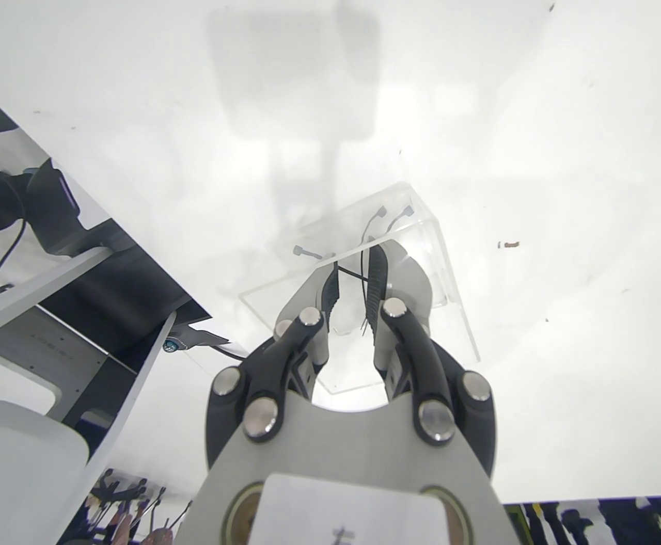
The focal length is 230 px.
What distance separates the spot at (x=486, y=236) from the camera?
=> Estimated at 5.3 inches.
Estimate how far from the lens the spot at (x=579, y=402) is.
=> Estimated at 8.7 inches.
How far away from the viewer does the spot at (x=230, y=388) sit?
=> 2.6 inches or so.
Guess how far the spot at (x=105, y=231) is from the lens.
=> Estimated at 20.7 inches.
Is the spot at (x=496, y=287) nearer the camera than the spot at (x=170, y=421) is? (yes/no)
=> yes
